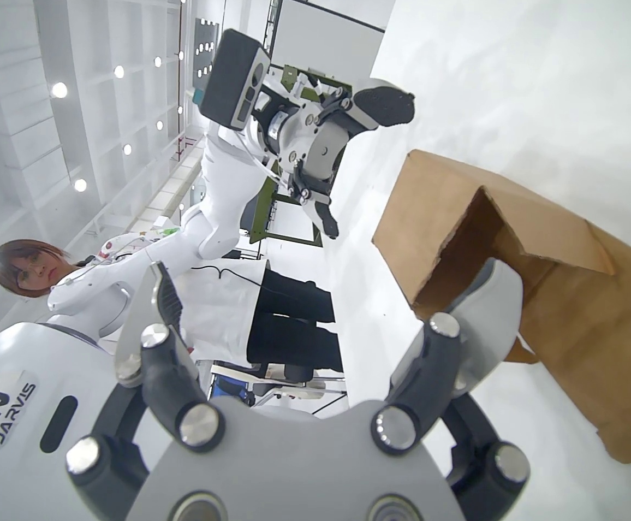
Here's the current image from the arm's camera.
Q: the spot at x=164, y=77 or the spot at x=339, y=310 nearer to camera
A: the spot at x=339, y=310
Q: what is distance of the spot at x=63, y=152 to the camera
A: about 3.82 m
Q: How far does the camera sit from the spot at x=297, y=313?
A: about 0.90 m
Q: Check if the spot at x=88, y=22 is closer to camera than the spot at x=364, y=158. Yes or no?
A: no
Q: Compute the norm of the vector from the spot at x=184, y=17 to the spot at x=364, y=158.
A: about 6.81 m
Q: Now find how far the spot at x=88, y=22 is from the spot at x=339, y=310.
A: about 5.48 m
